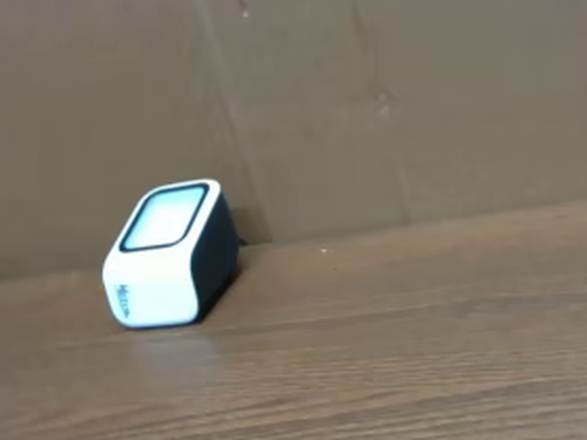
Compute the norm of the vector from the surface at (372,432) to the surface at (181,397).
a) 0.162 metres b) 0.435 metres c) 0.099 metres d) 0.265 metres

a)

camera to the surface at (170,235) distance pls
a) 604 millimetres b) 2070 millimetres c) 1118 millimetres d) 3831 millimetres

a)

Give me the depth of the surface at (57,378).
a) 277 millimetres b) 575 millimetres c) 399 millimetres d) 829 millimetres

b)

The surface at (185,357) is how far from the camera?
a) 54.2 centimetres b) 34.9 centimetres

a)

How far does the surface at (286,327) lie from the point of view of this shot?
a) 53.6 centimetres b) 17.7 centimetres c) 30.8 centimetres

a)

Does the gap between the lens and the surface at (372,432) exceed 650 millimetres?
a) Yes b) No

b)

